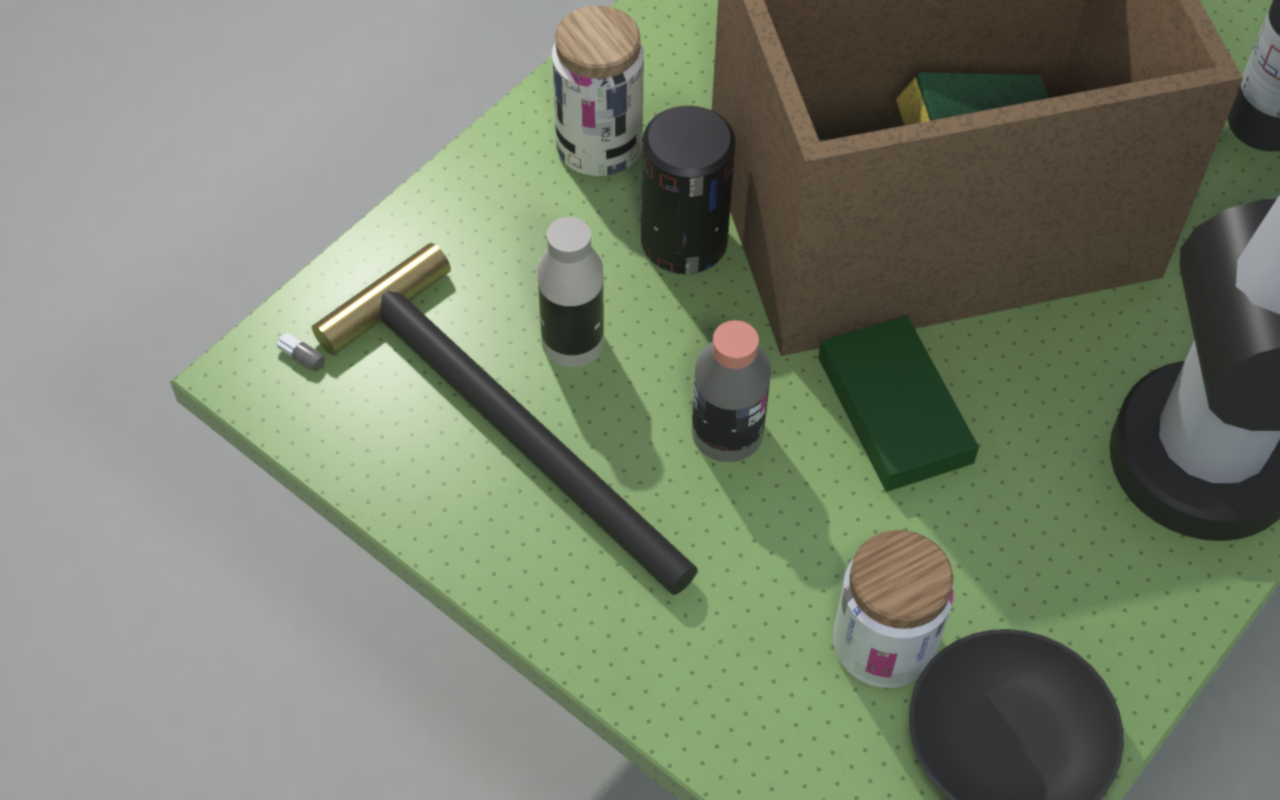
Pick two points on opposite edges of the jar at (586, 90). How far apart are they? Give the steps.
True size ≈ 6.5 cm
Edges: (554, 90), (642, 90)
Size in pixels = 642 - 554 = 88 px
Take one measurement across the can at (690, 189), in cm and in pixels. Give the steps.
True size ≈ 6.4 cm
Edges: (642, 188), (731, 190)
Size in pixels = √((731 - 642)² + (190 - 188)²) = 89 px
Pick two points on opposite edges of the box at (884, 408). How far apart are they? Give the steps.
True size ≈ 7.3 cm
Edges: (852, 425), (941, 380)
Size in pixels = √((941 - 852)² + (425 - 380)²) = 100 px
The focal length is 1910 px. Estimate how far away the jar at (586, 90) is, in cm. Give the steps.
Distance = focal length × true size / size in pixels = 1910 × 6.5 / 88 = 141.1 cm
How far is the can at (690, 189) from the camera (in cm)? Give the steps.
Distance = focal length × true size / size in pixels = 1910 × 6.4 / 89 = 137.3 cm
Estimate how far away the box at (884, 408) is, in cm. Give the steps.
Distance = focal length × true size / size in pixels = 1910 × 7.3 / 100 = 139.4 cm
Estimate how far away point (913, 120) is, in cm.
137.6
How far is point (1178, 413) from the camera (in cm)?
128.2
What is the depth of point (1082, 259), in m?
1.389
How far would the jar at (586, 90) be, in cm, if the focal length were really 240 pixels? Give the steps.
Distance = focal length × true size / size in pixels = 240 × 6.5 / 88 = 17.7 cm
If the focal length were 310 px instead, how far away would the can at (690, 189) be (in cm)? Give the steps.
Distance = focal length × true size / size in pixels = 310 × 6.4 / 89 = 22.3 cm
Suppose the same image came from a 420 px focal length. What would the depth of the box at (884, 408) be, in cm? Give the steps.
Distance = focal length × true size / size in pixels = 420 × 7.3 / 100 = 30.7 cm
